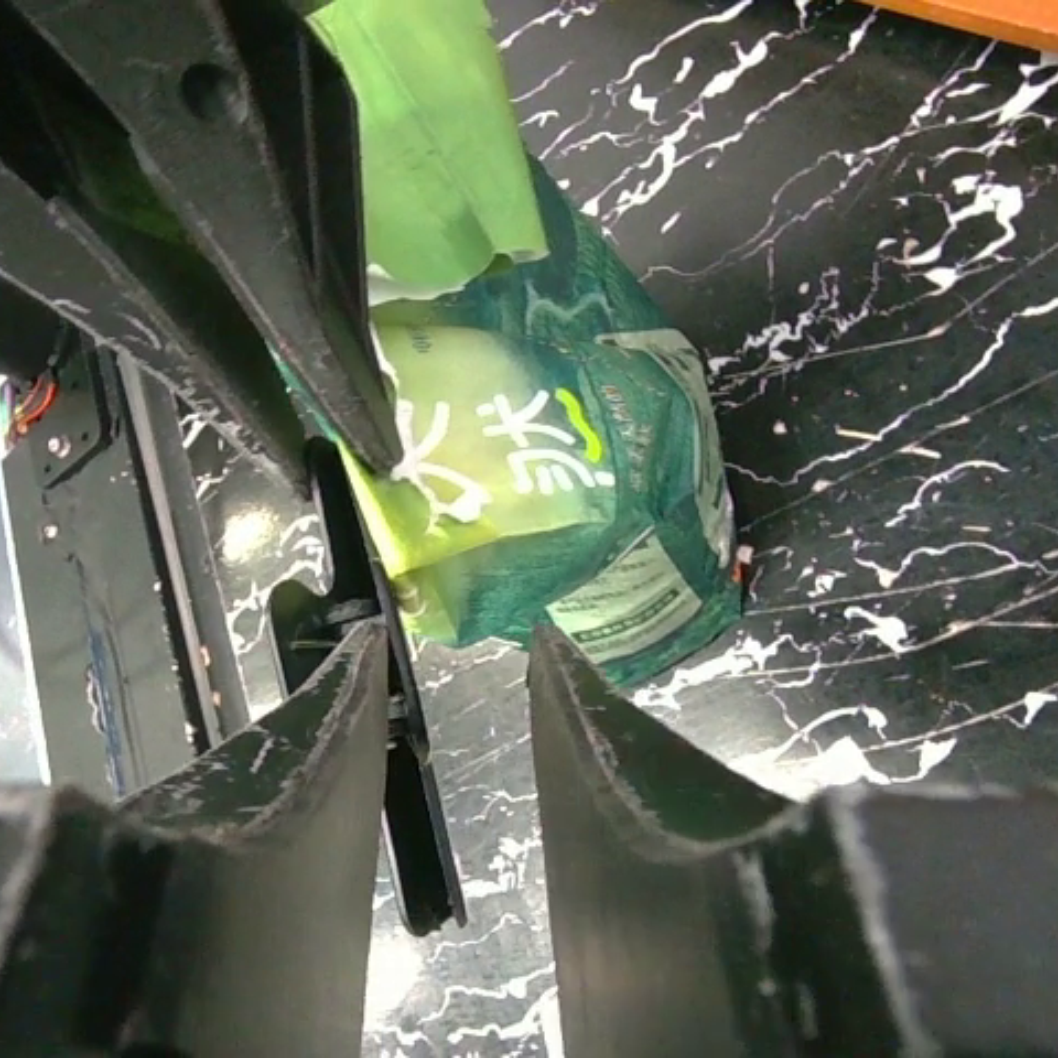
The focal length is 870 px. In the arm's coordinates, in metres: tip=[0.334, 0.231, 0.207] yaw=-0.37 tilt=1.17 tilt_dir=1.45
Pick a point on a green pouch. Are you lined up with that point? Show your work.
Green pouch: pixel (556, 494)
Spot straight below the gripper: (744, 695)
Offset right in the picture ≈ -0.004 m
Offset up in the picture ≈ 0.040 m
Picture right, in the arm's axes = (cos(yaw), sin(yaw)) = (cos(-0.37), sin(-0.37)) = (0.932, -0.362)
Picture up, in the arm's axes = (-sin(yaw), cos(yaw)) = (0.362, 0.932)
Move = offset right × picture right + offset up × picture up = -0.004 × (0.932, -0.362) + 0.040 × (0.362, 0.932) = (0.011, 0.039) m
New position = tip + move = (0.334, 0.231) + (0.011, 0.039) = (0.345, 0.270) m
Length of the move = √(0.011² + 0.039²) = 0.041 m
Lined up (within 0.02 m)? 0.041 ≥ 0.02, so no
